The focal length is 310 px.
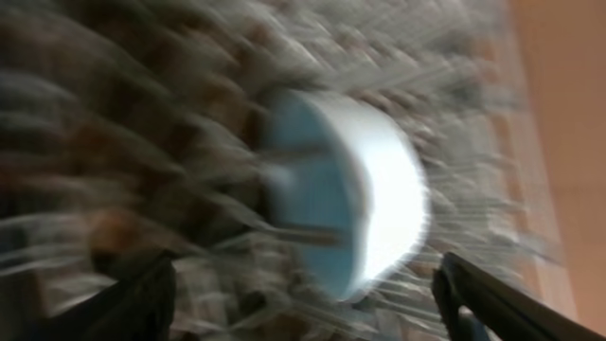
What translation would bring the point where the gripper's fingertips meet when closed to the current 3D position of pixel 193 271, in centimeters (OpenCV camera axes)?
(-6.9, 3.1, 10.3)

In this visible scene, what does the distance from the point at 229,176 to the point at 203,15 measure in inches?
4.56

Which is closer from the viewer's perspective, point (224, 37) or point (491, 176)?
point (224, 37)

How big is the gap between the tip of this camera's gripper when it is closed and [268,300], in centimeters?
14.7

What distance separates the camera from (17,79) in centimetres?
15.8

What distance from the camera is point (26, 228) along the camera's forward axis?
15.3 cm

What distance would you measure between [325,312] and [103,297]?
8.23 inches

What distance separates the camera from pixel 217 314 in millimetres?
203

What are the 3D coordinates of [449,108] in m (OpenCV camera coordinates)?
(0.174, -0.071, 0.357)

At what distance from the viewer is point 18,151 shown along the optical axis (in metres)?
0.15

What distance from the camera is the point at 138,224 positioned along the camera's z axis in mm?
185

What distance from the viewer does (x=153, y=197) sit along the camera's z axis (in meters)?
0.19

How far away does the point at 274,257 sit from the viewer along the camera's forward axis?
0.23m

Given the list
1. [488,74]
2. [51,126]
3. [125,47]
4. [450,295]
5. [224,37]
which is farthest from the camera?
[488,74]

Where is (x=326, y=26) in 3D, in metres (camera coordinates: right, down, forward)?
(0.022, -0.120, 0.260)

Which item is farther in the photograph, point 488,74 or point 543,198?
point 543,198

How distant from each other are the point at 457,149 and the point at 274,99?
24.3 centimetres

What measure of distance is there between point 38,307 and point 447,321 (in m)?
0.19

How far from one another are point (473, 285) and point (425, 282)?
280 mm

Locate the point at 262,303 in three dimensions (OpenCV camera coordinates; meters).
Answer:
(-0.027, 0.098, 0.223)

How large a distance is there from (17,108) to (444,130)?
0.37 m

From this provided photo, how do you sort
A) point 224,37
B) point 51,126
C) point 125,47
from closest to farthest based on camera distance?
point 51,126, point 125,47, point 224,37

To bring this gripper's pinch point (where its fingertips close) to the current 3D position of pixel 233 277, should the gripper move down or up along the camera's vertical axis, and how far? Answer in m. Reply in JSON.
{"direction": "down", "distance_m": 0.040}

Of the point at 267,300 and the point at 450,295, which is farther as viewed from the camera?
the point at 267,300

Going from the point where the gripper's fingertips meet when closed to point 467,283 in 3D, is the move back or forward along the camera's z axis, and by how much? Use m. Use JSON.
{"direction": "back", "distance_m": 0.018}

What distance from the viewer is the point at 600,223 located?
1.299 feet

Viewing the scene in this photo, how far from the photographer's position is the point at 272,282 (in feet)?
0.75
